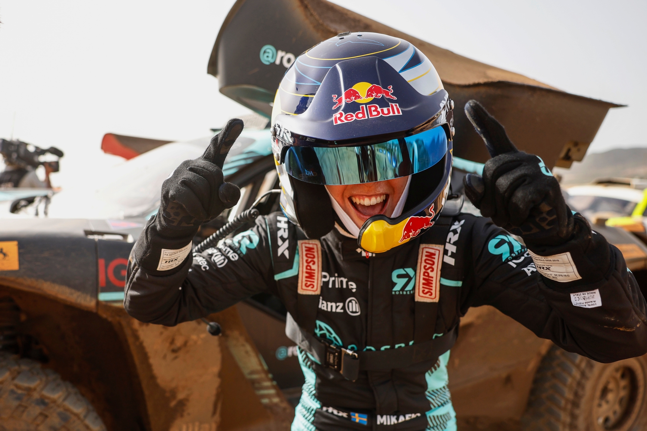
the racing helmet at column 362, row 132 measured width ... 10.6 in
the harness buckle at column 342, row 361 span ... 2.8 in
distance from the black racing glove at column 188, row 205 to the mirrored blue visor at column 367, row 159 ... 10.2 in
